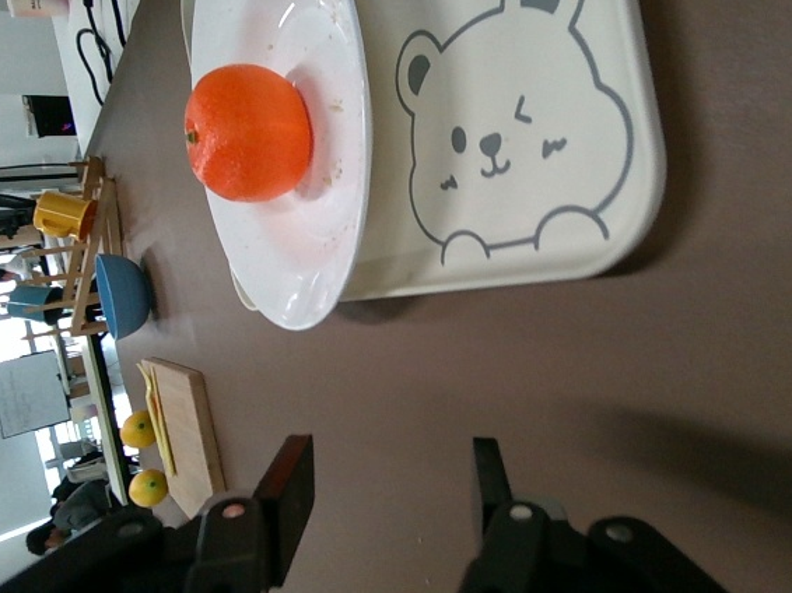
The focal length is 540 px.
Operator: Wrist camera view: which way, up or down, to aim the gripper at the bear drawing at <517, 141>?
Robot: up
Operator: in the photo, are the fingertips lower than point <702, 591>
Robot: no
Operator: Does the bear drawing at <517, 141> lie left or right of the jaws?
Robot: right
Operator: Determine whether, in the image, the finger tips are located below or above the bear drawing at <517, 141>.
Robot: below
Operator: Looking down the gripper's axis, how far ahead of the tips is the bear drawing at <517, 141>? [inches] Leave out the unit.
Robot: 1.8
